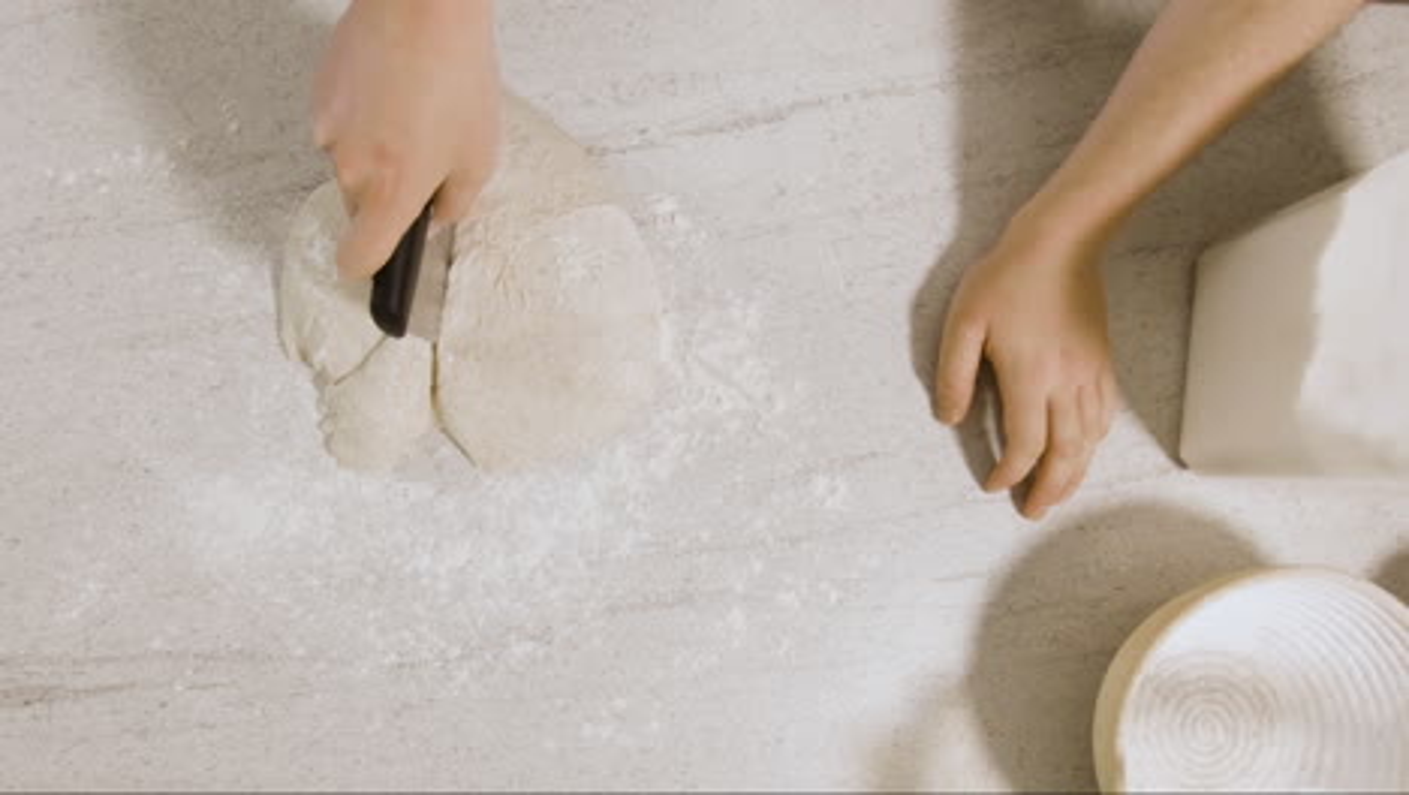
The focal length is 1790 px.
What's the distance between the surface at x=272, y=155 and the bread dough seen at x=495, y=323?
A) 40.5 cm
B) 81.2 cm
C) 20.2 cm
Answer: C
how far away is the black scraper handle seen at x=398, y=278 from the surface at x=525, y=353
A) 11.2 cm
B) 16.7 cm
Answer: B
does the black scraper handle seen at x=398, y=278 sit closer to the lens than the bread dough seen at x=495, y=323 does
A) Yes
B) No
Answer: A
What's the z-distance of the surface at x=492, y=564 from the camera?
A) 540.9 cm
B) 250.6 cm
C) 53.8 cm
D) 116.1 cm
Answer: D
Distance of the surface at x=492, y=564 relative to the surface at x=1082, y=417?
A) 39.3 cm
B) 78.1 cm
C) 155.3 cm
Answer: A
